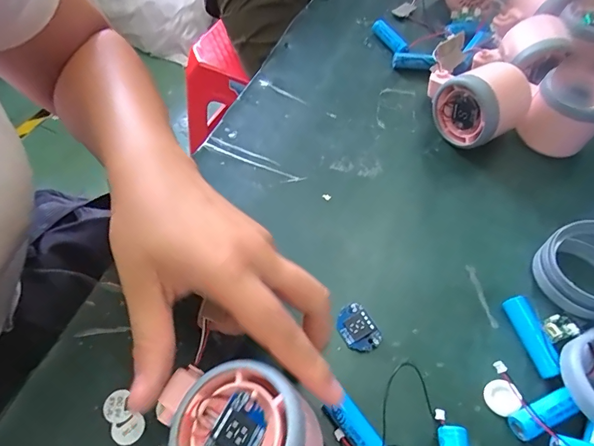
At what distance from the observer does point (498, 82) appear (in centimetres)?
34.0

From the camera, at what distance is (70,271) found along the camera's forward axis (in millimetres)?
335

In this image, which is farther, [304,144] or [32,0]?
[304,144]

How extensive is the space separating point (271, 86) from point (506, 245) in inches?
9.29

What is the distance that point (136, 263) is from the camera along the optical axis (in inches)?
7.71

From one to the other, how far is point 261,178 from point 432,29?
268 mm

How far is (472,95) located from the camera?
30.4 cm

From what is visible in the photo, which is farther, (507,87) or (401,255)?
(507,87)

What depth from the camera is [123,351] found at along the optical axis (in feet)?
0.766

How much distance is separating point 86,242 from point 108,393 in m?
0.166

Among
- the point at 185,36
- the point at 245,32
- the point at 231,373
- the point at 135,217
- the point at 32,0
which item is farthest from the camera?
the point at 185,36

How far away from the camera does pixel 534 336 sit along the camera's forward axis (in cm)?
24.6

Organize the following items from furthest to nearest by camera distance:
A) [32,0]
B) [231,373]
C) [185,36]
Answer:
[185,36], [32,0], [231,373]

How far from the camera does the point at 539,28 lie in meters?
0.371

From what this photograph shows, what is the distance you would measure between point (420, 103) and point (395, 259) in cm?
16.4

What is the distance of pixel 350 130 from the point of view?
0.342 meters

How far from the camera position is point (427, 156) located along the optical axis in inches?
13.30

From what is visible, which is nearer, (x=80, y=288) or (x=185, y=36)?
(x=80, y=288)

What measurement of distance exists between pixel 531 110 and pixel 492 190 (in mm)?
77

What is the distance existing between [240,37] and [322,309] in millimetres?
638

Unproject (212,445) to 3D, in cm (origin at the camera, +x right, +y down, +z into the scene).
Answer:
(-3.6, 9.4, 17.0)

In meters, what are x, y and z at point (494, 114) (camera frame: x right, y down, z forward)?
(0.149, -0.082, 0.303)

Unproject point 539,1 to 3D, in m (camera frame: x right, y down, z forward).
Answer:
(0.266, -0.242, 0.439)
